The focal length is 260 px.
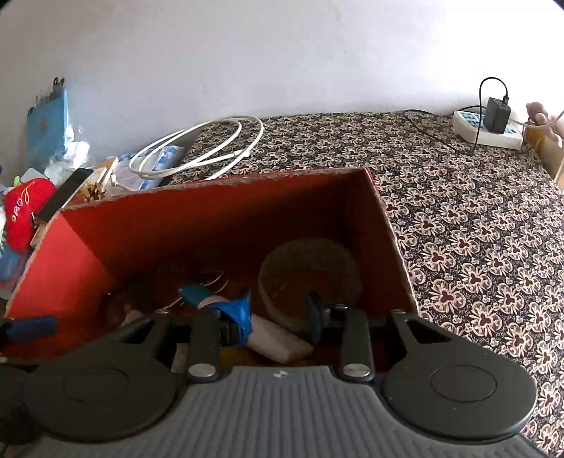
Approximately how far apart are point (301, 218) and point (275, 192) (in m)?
0.03

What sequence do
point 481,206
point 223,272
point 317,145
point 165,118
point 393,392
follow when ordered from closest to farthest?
1. point 393,392
2. point 223,272
3. point 481,206
4. point 317,145
5. point 165,118

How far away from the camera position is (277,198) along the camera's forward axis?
7.50 inches

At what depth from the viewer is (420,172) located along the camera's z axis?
356 millimetres

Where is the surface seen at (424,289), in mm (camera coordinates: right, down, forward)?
(147, 60, 237)

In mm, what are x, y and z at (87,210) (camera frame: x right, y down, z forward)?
(-180, -19, 197)

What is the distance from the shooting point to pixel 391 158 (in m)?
0.39

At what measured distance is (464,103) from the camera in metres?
0.46

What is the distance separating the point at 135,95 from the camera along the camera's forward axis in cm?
50.4

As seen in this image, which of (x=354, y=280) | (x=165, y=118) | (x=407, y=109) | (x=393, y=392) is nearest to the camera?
(x=393, y=392)

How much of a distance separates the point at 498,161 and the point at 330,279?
1.394ft

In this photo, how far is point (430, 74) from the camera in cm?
43.2

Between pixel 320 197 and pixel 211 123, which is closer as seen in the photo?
pixel 320 197

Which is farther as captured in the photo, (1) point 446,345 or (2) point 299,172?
(2) point 299,172

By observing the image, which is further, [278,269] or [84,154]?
[84,154]

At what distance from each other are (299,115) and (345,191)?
40.5 cm

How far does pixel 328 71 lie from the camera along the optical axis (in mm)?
469

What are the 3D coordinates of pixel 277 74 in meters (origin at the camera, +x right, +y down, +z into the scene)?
(-0.007, -0.325, 0.481)

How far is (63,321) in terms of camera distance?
0.18 meters

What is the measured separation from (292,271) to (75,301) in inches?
9.05

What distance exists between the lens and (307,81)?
19.27 inches

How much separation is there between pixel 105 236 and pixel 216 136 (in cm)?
35.0

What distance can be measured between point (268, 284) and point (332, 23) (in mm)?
494
